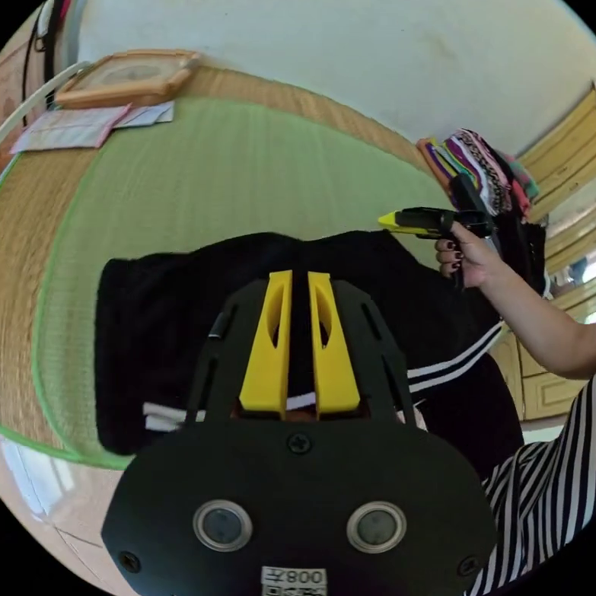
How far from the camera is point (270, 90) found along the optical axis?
559 millimetres

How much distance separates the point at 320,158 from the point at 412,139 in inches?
39.39

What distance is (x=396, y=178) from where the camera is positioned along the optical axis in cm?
67.0

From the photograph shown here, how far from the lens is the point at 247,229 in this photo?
13.93 inches

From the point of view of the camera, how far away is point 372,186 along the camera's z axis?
1.874ft

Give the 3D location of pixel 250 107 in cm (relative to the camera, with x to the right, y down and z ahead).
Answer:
(-14.9, -56.8, 47.7)

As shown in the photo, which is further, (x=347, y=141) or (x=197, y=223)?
(x=347, y=141)

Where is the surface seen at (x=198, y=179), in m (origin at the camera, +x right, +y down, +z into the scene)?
(-0.191, -0.222, 0.342)

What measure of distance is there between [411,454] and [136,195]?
0.449 metres

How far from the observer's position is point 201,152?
14.27 inches

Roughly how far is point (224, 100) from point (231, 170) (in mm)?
348

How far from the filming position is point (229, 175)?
1.227ft

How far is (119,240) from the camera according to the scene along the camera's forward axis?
0.835ft

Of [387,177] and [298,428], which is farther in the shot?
[387,177]

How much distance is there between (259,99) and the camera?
51.2cm

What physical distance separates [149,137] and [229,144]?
191mm

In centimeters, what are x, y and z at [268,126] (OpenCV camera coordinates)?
(-8.6, -47.4, 47.6)

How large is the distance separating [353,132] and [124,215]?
32.83 inches

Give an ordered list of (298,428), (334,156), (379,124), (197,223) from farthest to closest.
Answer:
1. (379,124)
2. (334,156)
3. (197,223)
4. (298,428)

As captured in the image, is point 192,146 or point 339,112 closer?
point 192,146

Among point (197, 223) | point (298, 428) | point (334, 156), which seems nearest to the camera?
point (298, 428)

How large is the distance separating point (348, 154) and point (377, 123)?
1.950 ft

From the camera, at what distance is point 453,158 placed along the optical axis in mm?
827
